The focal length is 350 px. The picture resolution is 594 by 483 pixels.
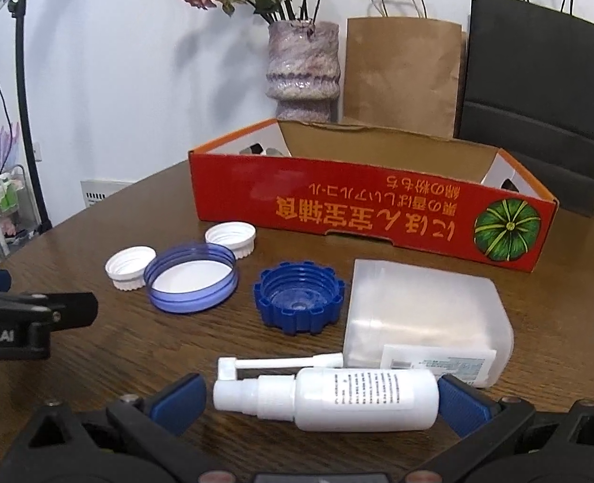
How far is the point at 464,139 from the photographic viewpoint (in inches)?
19.33

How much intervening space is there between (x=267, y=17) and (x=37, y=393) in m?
0.635

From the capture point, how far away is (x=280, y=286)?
0.732 ft

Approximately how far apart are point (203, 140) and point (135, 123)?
0.872 ft

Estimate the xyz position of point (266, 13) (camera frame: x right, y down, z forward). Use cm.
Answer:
(-6.1, -40.9, 52.8)

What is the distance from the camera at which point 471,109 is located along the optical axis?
1.537ft

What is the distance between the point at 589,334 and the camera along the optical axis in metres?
0.191

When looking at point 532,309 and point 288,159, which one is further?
point 288,159

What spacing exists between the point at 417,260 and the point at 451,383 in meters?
0.181

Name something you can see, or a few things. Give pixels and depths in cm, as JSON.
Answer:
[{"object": "purple-rimmed lid", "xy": [191, 277], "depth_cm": 25.1}, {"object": "translucent container", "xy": [420, 311], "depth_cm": 15.7}, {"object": "red cardboard box", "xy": [368, 208], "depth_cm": 28.8}, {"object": "white spray bottle", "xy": [359, 400], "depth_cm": 11.8}, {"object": "blue ridged cap", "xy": [297, 297], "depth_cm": 22.1}]

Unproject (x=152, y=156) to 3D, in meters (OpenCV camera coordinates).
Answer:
(-0.418, -0.257, 0.940)

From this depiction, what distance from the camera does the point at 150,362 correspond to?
18.1 centimetres

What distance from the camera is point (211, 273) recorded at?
254 millimetres

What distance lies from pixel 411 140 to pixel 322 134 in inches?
4.98

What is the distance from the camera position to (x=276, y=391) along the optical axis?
0.388ft

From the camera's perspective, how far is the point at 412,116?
54.8 cm

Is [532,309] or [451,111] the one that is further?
[451,111]

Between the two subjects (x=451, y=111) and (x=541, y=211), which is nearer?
(x=541, y=211)
